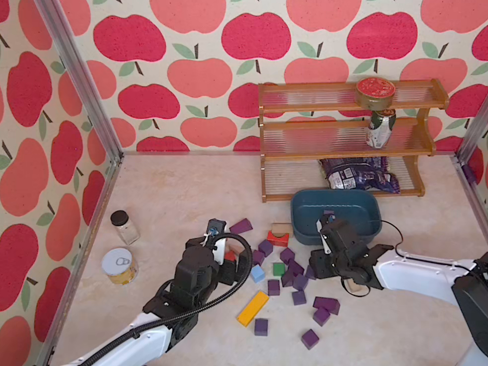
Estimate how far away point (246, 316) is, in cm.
88.0
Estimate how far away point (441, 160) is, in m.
1.216
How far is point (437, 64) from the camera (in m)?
1.027
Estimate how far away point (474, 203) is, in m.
1.136
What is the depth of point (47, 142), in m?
0.891
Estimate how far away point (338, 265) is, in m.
0.789
